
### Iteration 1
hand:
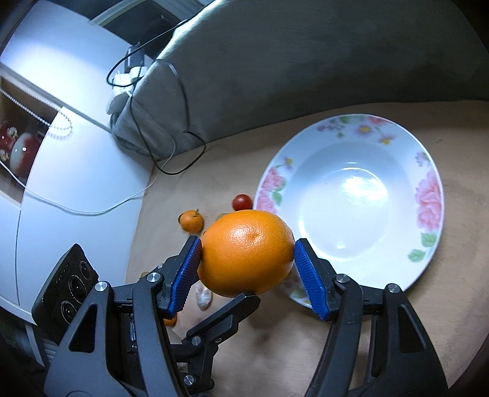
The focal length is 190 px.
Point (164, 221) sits 37.6 centimeters from the camera.
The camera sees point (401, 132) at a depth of 11.4 centimeters.
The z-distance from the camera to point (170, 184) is 42.5 centimeters.

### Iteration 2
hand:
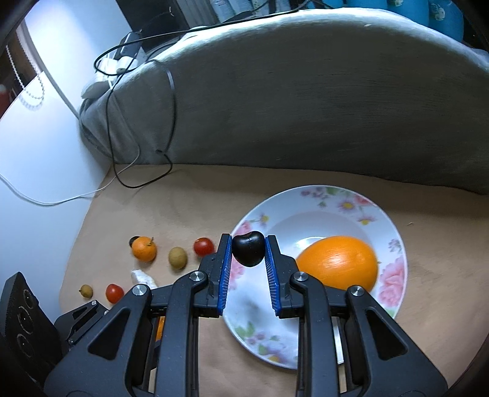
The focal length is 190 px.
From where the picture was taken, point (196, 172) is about 30.5 centimeters away.

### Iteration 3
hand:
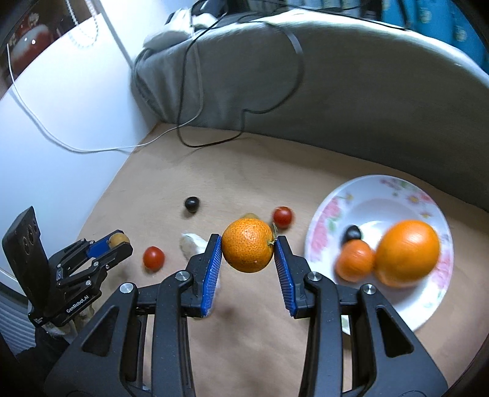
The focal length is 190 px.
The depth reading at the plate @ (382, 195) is 17.8 centimeters.
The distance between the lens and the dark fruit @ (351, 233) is 16.8 centimeters.
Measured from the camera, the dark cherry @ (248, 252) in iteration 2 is 11.5 centimeters away.
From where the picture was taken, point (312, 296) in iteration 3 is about 6.8 centimeters away.

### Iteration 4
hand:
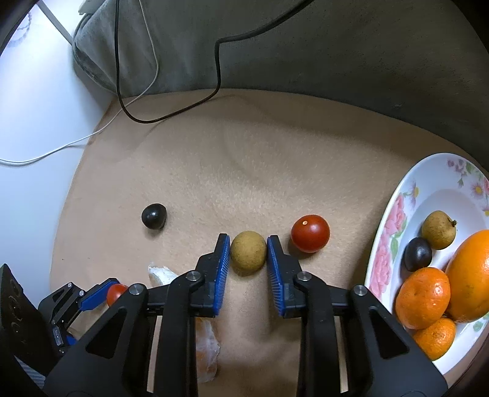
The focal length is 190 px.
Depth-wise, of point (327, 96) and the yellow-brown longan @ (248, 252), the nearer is the yellow-brown longan @ (248, 252).

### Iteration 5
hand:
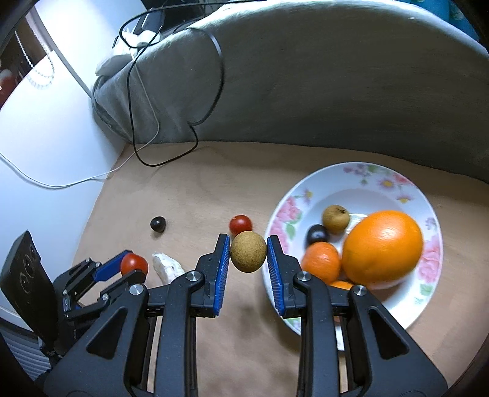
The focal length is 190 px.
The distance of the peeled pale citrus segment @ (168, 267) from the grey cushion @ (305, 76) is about 25.4 centimeters.

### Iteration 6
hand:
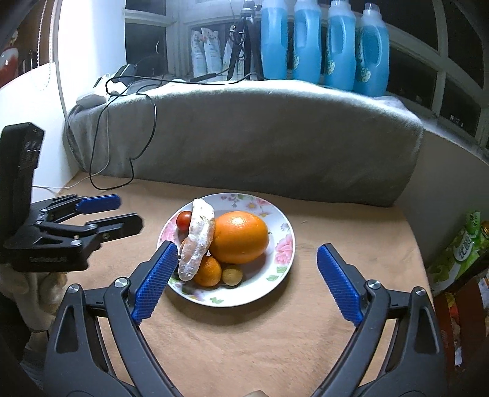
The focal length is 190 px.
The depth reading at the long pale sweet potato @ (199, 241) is 18.1 centimeters.
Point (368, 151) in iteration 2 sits 17.2 centimeters from the camera.
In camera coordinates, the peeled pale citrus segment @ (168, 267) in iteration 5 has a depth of 19.3 centimeters.
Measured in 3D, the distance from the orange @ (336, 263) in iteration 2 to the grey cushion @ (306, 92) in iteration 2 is 14.3 centimeters.
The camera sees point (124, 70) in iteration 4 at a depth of 20.3 centimeters.
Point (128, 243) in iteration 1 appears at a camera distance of 46.3 centimeters.
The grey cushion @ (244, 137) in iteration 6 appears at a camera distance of 28.1 centimeters.
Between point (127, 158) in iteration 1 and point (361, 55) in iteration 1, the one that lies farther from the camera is point (127, 158) in iteration 1.
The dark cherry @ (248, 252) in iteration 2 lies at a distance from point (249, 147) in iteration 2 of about 15.8 centimeters.
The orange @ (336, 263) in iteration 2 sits 11.0 centimeters from the camera.
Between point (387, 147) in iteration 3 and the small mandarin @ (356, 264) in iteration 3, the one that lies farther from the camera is point (387, 147) in iteration 3.
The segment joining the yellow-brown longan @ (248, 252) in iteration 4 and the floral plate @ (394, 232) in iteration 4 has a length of 9.2 centimeters.
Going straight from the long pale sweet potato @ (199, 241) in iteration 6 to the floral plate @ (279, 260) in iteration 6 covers 9.7 centimeters.
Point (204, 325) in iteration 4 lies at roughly 10.3 centimeters from the camera.
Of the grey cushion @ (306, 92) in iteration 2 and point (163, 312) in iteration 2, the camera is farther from the grey cushion @ (306, 92) in iteration 2.
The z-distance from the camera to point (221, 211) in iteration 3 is 25.1 centimeters.
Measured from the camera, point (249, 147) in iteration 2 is 23.8 centimeters away.
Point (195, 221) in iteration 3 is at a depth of 25.3 centimeters.
